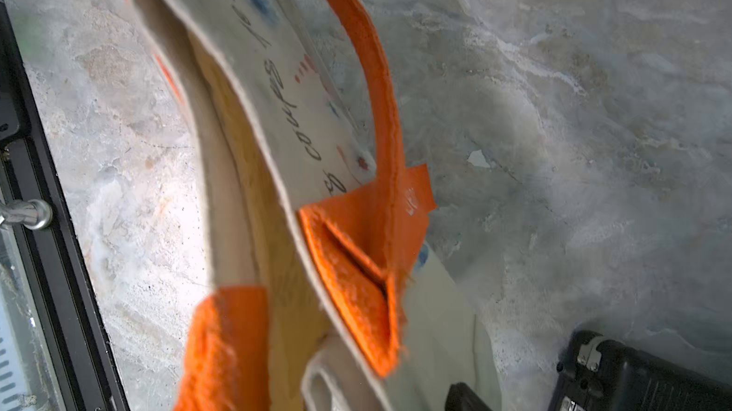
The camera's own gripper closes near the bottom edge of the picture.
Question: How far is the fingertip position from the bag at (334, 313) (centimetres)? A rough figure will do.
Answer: 4 cm

